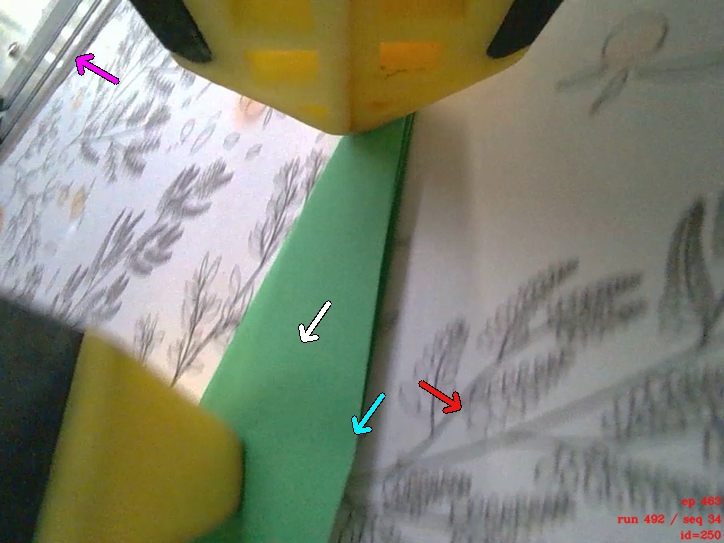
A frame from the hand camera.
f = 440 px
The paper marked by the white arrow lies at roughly 86 millimeters from the camera.
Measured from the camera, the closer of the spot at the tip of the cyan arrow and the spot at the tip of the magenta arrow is the spot at the tip of the cyan arrow.
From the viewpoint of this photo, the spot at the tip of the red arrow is 66 millimeters away.
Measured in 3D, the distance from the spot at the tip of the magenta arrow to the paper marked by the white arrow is 229 millimeters.
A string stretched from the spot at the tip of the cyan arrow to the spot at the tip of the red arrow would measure 19 millimeters.
